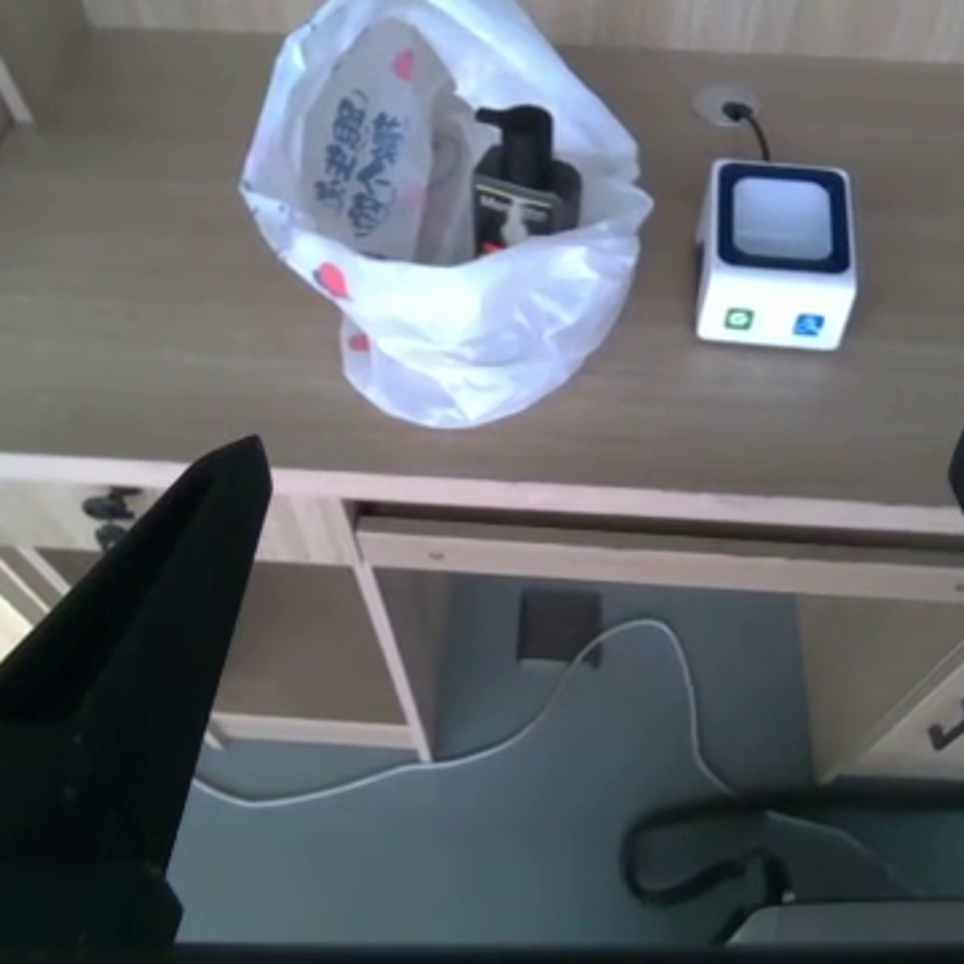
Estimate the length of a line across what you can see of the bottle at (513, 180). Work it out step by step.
True size: about 6.3 cm
Edge pixels: (475, 180), (579, 180)
Apparent size = 579 - 475 = 104 px
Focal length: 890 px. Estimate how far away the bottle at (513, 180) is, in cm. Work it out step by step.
Depth = focal length * true size / apparent size = 890 * 6.3 / 104 = 53.9 cm
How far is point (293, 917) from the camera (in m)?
1.060
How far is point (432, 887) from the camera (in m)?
1.076
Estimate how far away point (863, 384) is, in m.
0.579
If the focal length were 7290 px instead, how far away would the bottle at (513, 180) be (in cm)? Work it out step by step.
Depth = focal length * true size / apparent size = 7290 * 6.3 / 104 = 441.6 cm
